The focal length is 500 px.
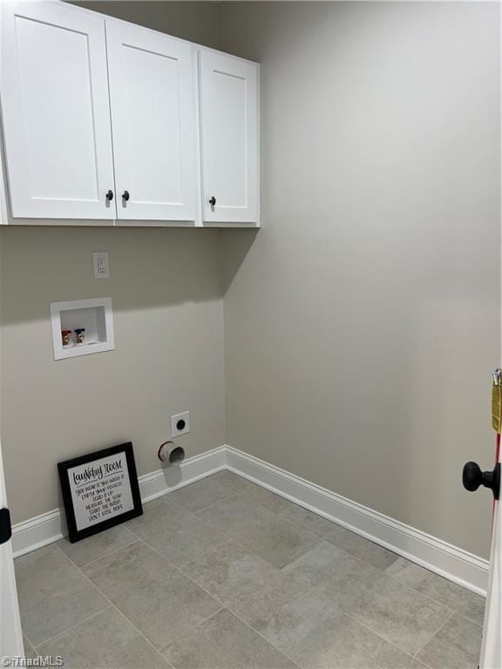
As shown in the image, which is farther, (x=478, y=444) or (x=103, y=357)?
(x=103, y=357)

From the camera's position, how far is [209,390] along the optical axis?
9.91 feet

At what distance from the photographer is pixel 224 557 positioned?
89.0 inches

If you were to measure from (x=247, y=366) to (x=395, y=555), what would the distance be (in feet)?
4.06

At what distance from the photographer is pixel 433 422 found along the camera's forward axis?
6.84 ft

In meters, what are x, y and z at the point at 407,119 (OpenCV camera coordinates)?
(0.62, -0.85, 2.00)

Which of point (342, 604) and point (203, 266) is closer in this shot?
point (342, 604)

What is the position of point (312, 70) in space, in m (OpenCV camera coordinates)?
(0.28, -1.21, 2.30)

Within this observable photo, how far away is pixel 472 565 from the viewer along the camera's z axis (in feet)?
6.64

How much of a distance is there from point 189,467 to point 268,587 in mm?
1018

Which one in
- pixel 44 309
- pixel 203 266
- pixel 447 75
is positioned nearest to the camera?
pixel 447 75

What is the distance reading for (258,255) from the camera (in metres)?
2.72

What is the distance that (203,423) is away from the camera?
3018 mm

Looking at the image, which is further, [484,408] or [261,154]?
[261,154]

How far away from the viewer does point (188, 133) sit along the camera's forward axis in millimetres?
2275

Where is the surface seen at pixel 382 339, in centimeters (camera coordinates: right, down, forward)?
(58, 2, 222)

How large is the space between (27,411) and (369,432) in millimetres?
1562

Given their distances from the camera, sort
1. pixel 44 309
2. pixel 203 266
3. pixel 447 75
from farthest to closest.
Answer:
pixel 203 266 → pixel 44 309 → pixel 447 75

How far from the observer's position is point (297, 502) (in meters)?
2.71

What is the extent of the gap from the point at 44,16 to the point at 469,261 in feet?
5.80

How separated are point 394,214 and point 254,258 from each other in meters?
0.88

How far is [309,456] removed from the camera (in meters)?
2.64

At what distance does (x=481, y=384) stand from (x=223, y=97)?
1.72 m
